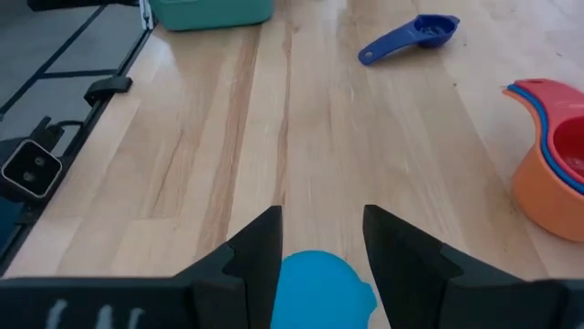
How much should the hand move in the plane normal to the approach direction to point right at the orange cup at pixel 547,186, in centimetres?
16.2 centimetres to the right; 2.6 centimetres down
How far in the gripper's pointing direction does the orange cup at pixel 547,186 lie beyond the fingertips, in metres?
0.084 metres
